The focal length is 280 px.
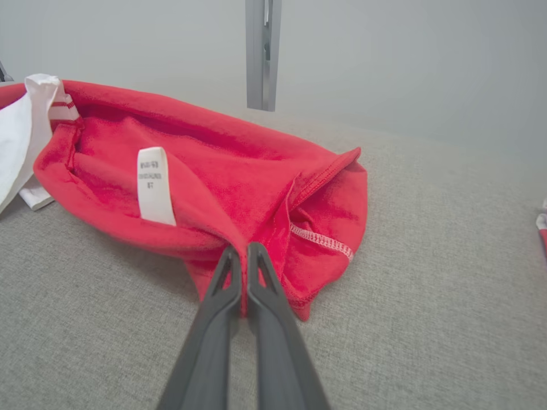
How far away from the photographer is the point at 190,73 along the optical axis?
678 mm

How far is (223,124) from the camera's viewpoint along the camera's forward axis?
0.204 m

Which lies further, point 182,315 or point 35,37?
point 35,37

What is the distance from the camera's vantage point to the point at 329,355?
0.148m

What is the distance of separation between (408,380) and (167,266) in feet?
0.472

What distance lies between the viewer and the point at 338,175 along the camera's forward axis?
208 mm

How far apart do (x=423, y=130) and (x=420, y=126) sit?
10mm

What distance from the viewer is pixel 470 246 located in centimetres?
21.5

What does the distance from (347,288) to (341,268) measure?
16mm

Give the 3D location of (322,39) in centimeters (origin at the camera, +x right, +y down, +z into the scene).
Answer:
(9.3, -32.1, 55.5)

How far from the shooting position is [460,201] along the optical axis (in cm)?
25.5

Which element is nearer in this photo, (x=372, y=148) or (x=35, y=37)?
(x=372, y=148)

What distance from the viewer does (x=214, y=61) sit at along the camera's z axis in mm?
643

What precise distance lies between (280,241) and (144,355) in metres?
0.093

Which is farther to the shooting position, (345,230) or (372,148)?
(372,148)

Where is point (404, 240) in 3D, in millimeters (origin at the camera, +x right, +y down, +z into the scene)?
(92, 25, 213)

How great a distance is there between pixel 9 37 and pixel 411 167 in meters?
1.172

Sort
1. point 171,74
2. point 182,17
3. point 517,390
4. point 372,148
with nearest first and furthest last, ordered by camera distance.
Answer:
point 517,390 → point 372,148 → point 182,17 → point 171,74

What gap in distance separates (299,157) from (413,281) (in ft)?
0.357

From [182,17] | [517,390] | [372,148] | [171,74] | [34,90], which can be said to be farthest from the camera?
[171,74]

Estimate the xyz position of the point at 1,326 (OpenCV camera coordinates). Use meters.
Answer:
(-0.158, 0.071, 0.143)

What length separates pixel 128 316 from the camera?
151 millimetres

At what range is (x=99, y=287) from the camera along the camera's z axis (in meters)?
0.161
